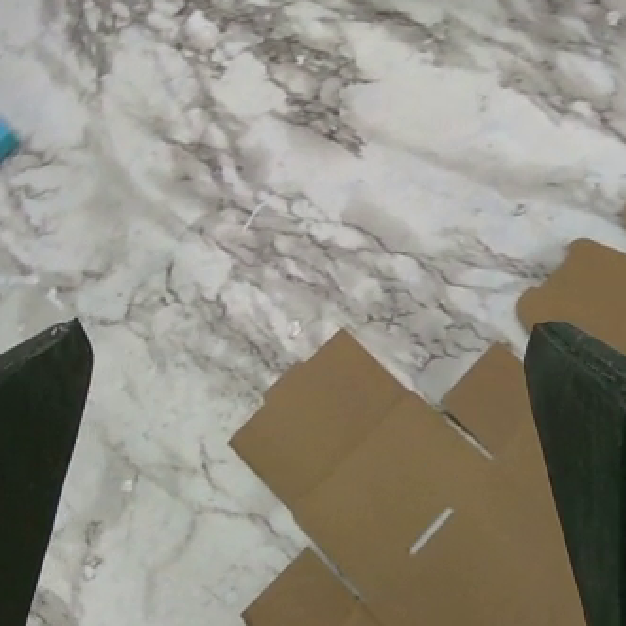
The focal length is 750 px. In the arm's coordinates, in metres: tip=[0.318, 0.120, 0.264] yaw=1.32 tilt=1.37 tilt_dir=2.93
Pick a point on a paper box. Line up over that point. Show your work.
Paper box: pixel (447, 598)
Spot straight below the gripper: (410, 513)
Error right in the picture: about 0.016 m
Error up in the picture: about -0.038 m
Picture right, in the arm's axes = (cos(yaw), sin(yaw)) = (cos(1.32), sin(1.32)) = (0.248, 0.969)
Picture up, in the arm's axes = (-sin(yaw), cos(yaw)) = (-0.969, 0.248)
Move = error right * picture right + error up * picture up = 0.016 * (0.248, 0.969) + (-0.038) * (-0.969, 0.248) = (0.041, 0.006) m
New position = tip + move = (0.318, 0.120) + (0.041, 0.006) = (0.359, 0.126) m
Length of the move = sqrt(0.041^2 + 0.006^2) = 0.041 m
Lined up already (within 0.02 m)? 0.041 >= 0.02, so no
